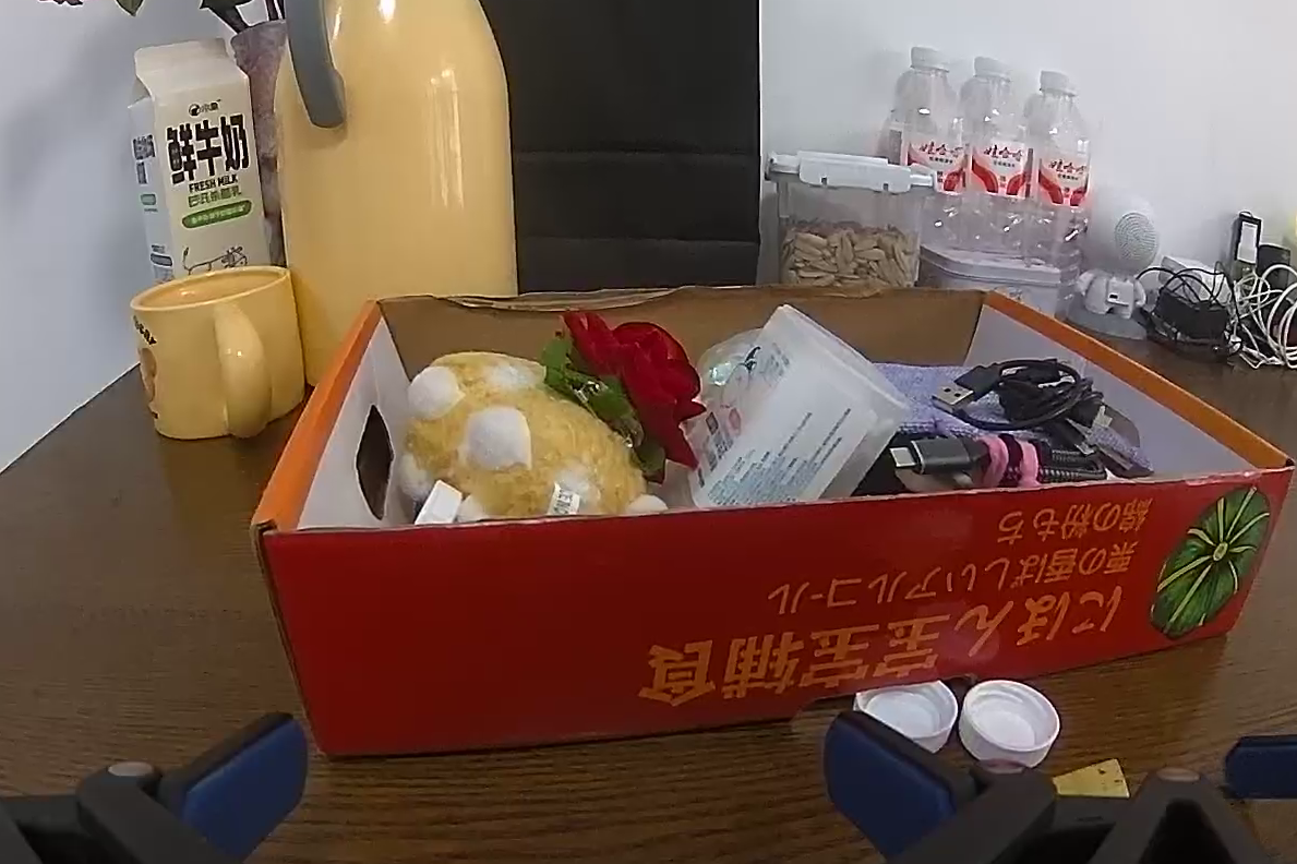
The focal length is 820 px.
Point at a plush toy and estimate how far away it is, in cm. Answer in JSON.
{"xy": [545, 436], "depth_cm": 23.1}
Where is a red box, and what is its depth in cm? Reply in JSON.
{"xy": [539, 628], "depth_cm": 18.7}
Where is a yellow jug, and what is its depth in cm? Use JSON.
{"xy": [394, 151], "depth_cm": 38.9}
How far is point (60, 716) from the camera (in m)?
0.22
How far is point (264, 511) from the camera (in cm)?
17.9
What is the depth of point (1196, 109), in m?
0.54
